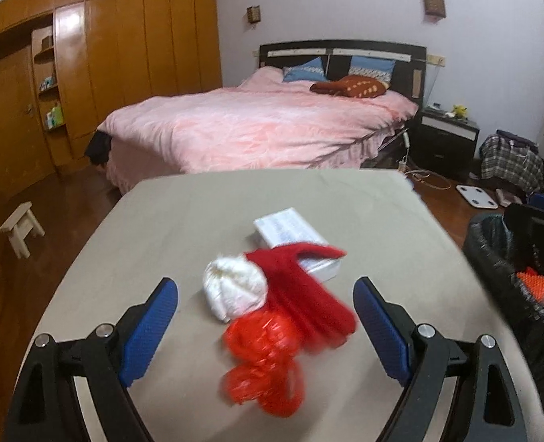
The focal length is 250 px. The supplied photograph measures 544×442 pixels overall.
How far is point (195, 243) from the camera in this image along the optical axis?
0.316m

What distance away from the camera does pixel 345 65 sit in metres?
1.912

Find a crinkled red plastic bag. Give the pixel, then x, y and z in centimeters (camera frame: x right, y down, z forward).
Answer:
[264,363], at (-0.5, 10.4, 15.8)

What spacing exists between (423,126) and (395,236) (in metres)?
1.739

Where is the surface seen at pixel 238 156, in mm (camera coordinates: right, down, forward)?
(-85, -165, 618)

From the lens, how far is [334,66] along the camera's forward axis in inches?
79.23

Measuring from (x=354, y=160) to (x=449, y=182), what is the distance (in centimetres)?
109.8

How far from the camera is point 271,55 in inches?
97.26

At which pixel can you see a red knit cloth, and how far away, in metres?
(304, 295), 0.203 metres

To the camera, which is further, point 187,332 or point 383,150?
point 383,150

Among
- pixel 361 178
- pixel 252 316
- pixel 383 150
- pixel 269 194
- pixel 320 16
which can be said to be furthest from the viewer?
pixel 320 16

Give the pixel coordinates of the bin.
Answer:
[505,271]

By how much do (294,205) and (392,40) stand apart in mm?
2273

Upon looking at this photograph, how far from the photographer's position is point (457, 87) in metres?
1.417

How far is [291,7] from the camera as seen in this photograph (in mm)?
1995

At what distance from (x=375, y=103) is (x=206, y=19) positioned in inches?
116.32

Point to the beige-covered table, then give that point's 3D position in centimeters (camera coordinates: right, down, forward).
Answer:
[168, 235], at (-14.9, 2.1, 33.3)

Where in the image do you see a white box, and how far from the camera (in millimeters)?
[292, 231], 281 millimeters

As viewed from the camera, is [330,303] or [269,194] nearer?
[330,303]

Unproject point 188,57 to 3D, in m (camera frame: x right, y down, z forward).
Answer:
(-1.131, -2.235, 2.698)

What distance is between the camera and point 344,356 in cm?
18.4

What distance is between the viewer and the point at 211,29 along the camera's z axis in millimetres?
2702

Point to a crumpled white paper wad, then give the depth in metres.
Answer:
(234, 289), 0.202 metres
